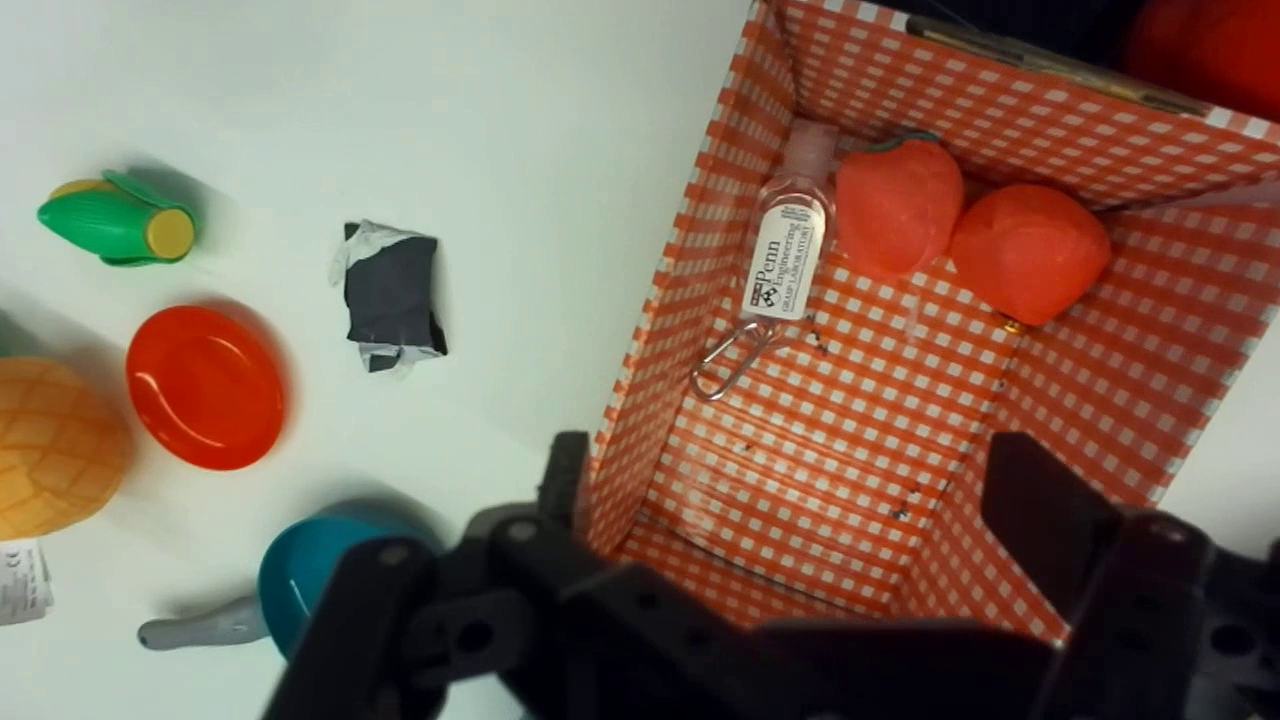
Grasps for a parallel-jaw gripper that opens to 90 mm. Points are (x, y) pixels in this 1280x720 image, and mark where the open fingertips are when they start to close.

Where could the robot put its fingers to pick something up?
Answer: [[256, 559], [315, 638]]

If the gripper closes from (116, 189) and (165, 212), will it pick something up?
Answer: No

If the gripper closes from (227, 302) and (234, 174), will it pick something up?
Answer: No

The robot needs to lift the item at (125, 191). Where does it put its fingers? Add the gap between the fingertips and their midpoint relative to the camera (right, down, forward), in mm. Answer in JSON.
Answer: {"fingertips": [[130, 279], [146, 162]], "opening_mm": 65, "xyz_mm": [-266, -74, 386]}

